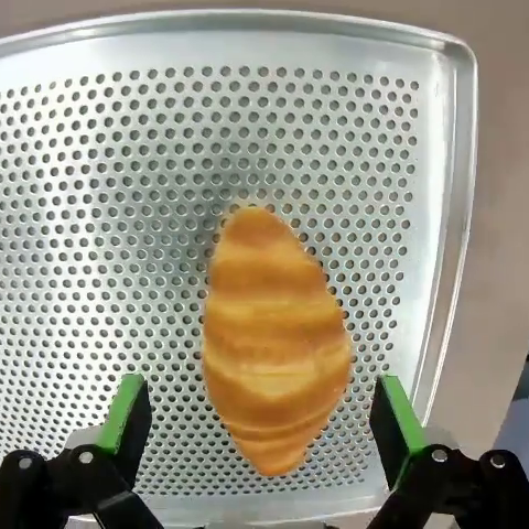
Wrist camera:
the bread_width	7 cm
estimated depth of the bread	15 cm
